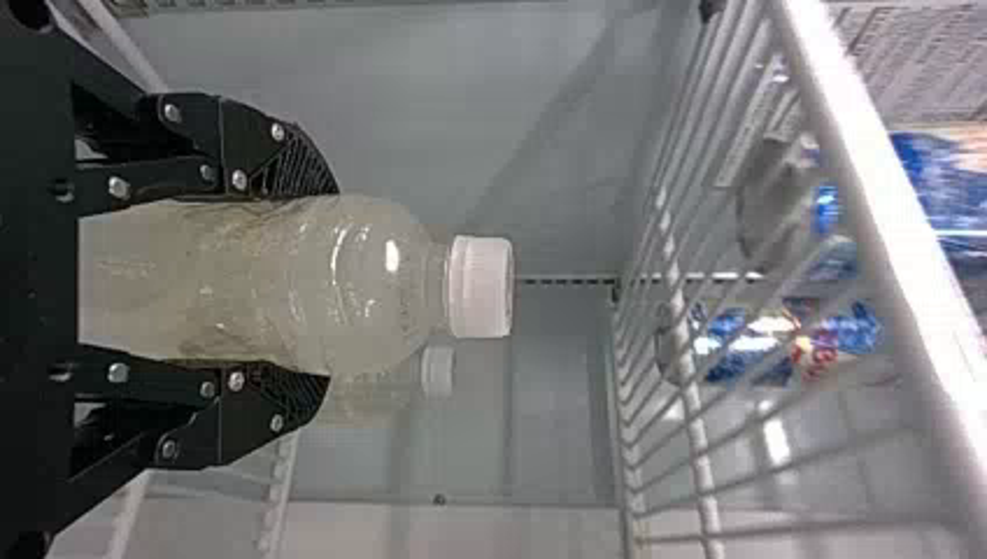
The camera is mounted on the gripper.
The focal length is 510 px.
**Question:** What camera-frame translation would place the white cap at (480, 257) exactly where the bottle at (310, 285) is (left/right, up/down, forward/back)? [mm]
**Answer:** left: 45 millimetres, then down: 8 millimetres, then back: 9 millimetres

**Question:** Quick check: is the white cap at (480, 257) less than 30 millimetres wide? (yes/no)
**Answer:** yes

